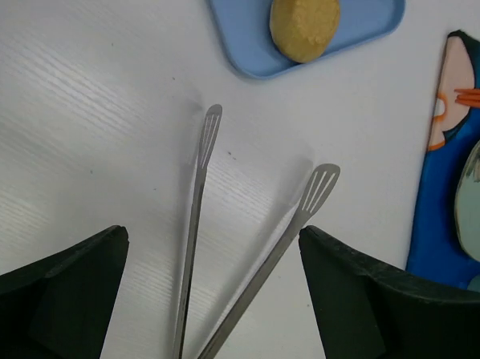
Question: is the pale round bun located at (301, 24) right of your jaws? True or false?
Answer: true

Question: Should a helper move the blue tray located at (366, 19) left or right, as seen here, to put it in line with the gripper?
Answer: left

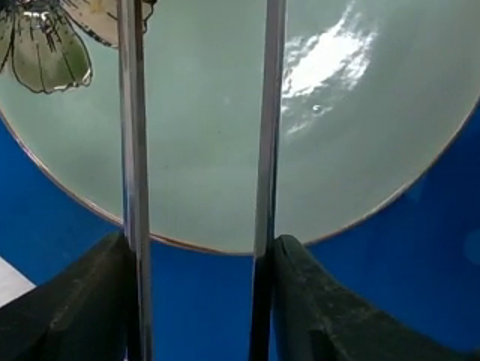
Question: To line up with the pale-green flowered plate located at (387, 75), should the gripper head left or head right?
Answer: right

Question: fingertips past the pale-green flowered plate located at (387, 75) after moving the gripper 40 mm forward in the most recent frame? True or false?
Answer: false

